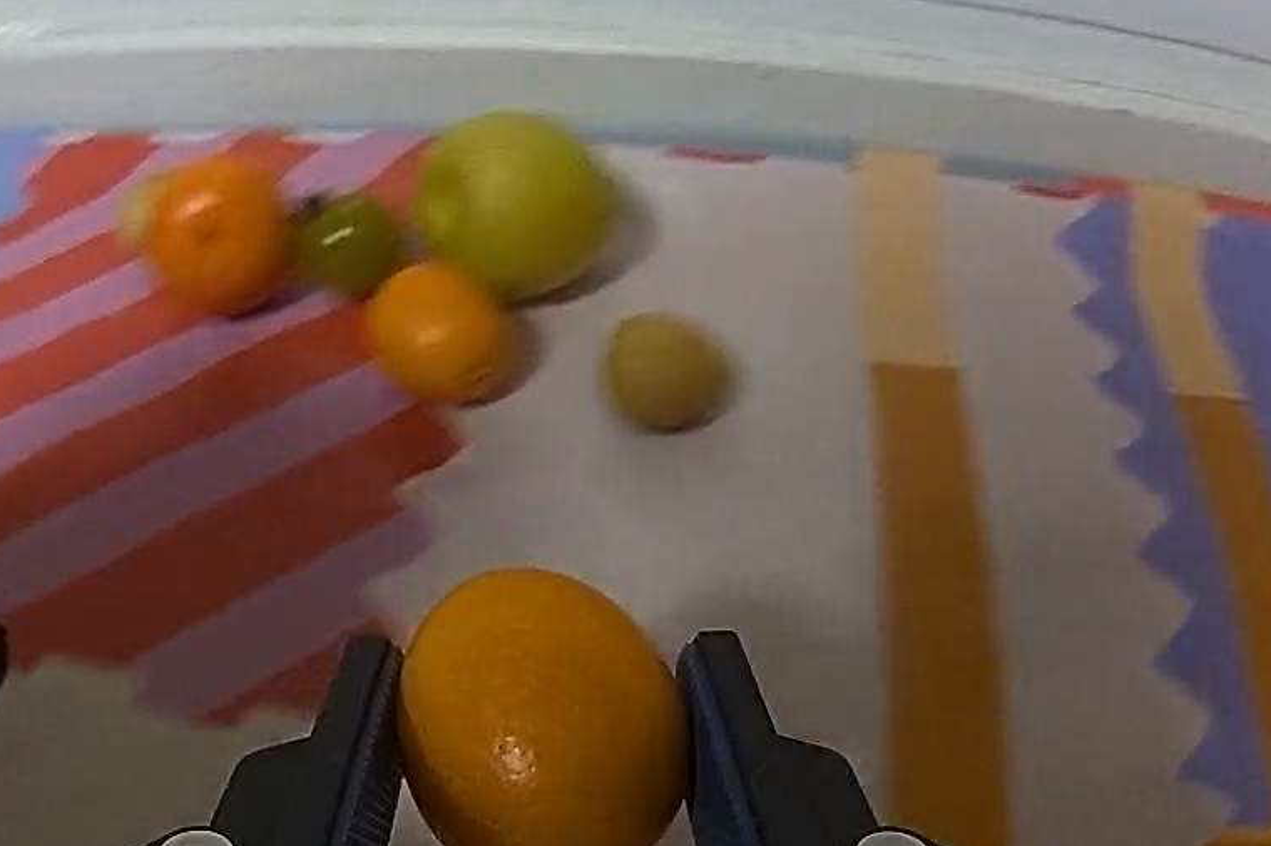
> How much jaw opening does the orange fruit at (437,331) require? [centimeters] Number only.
3.7
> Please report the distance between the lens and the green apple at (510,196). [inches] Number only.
9.5
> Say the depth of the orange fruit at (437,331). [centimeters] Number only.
23.1
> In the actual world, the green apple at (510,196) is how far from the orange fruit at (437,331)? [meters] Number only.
0.038
